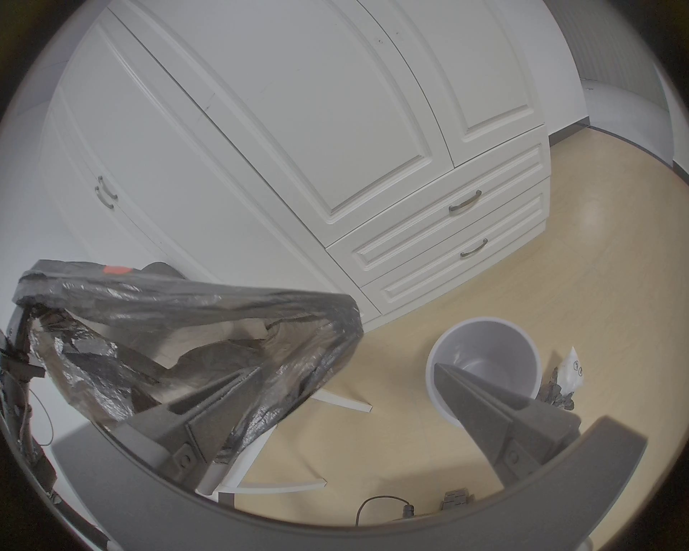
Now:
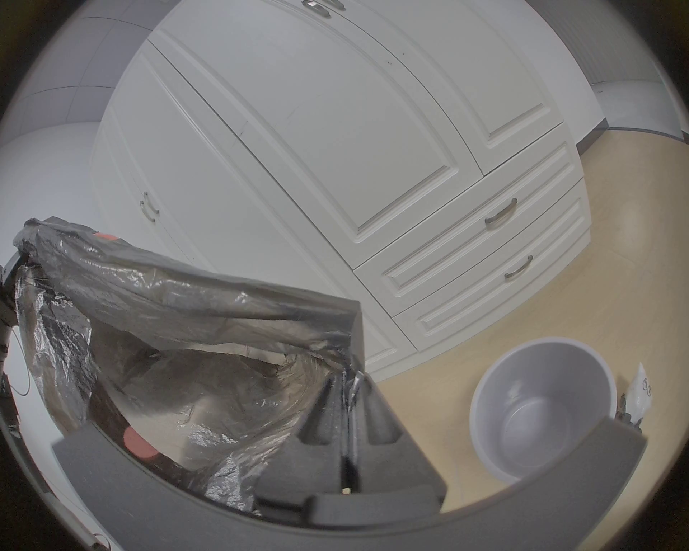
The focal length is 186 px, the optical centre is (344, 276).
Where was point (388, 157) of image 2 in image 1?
[366, 143]
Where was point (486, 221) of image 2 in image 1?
[450, 208]
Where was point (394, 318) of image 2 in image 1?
[362, 288]
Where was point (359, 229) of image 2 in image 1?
[332, 211]
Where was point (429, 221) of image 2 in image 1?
[398, 206]
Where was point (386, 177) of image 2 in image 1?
[362, 162]
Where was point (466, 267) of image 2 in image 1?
[427, 246]
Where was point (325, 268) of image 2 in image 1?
[299, 247]
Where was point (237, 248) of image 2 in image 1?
[207, 230]
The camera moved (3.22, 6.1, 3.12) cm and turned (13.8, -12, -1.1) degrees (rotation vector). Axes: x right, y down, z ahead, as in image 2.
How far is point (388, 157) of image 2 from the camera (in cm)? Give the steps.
Match in image 1: (366, 143)
Lens distortion: too large to triangulate
Depth ≈ 35.1 cm
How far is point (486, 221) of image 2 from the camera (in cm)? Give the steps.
Match in image 1: (450, 208)
Lens distortion: too large to triangulate
Depth ≈ 37.2 cm
